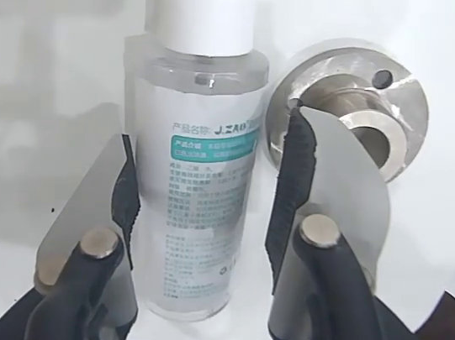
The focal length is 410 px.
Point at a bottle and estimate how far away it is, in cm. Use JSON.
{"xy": [201, 78], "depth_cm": 10.9}
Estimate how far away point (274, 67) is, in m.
0.137
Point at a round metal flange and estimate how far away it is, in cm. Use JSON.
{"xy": [358, 85], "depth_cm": 13.6}
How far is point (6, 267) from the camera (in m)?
0.189
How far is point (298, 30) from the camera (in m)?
0.131
